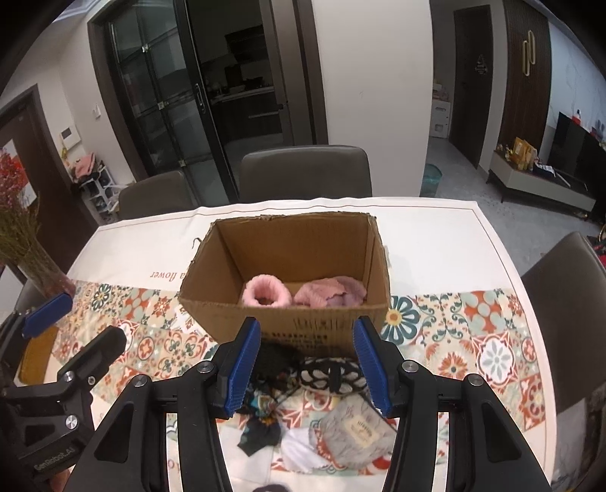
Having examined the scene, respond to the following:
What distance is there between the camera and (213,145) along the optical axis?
1362mm

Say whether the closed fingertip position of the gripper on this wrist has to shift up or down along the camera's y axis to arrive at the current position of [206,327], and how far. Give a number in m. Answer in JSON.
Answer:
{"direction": "down", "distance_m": 0.051}

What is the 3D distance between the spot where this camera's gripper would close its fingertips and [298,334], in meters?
0.14

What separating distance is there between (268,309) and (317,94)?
3.987 feet

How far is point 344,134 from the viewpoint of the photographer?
1.17 meters

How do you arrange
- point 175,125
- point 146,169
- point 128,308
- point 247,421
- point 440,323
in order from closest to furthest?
point 247,421 < point 440,323 < point 128,308 < point 175,125 < point 146,169

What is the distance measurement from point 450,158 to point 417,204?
2.48 m

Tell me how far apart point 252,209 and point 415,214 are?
419 millimetres

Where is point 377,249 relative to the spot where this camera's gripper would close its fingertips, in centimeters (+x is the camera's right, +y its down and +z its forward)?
(8.4, -4.9, 14.0)

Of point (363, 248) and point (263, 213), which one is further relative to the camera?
point (263, 213)

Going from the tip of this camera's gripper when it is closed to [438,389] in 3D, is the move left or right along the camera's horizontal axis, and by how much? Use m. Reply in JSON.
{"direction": "right", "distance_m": 0.048}

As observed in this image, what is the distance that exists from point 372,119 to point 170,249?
1157mm

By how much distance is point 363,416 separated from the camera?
0.25 meters

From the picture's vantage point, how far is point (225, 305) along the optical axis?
0.23 m

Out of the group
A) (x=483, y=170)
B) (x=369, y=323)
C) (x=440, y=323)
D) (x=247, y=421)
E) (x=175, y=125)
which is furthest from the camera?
(x=483, y=170)

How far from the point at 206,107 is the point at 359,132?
0.97m

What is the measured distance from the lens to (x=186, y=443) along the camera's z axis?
42 mm

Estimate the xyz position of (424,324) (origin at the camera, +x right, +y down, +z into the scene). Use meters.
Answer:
(0.192, 0.104, 0.337)

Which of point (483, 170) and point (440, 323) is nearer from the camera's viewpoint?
point (440, 323)

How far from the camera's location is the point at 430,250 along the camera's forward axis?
0.44 m

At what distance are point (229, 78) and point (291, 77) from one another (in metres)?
2.55

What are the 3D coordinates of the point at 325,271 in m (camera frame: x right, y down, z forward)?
(0.031, 0.018, 0.391)

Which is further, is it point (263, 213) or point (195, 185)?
point (195, 185)

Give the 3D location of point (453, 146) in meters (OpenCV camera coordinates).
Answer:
(2.047, -1.592, 2.496)

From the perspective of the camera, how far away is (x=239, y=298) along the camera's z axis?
16.06 inches

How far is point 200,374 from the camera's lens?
2.83 inches

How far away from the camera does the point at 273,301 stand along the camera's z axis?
360 millimetres
